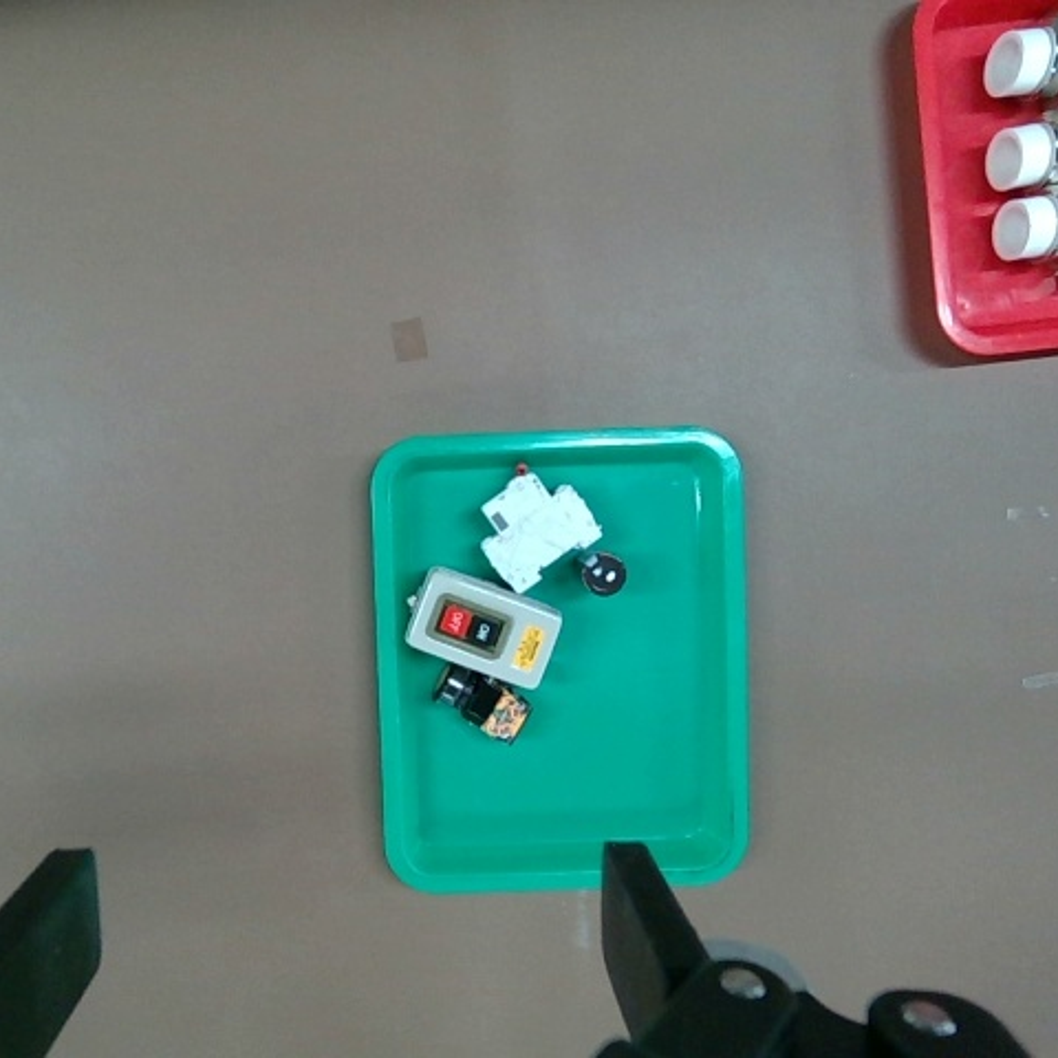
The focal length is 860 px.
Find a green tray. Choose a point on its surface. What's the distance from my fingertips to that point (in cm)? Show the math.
Where the fingertips would meet: pixel (354, 861), depth ≈ 16.4 cm
Green tray: pixel (629, 750), depth ≈ 63.8 cm
Ahead = object depth − fingertip depth = 63.8 − 16.4 = 47.4 cm
Right of the fingertips ≈ 17.6 cm
Down from the fingertips ≈ 9.6 cm
Distance = √(ahead² + right² + down²) = √(47.4² + 17.6² + 9.6²) = 51.5 cm
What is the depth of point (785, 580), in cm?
63.2
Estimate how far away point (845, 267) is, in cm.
61.9
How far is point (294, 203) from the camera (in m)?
0.623
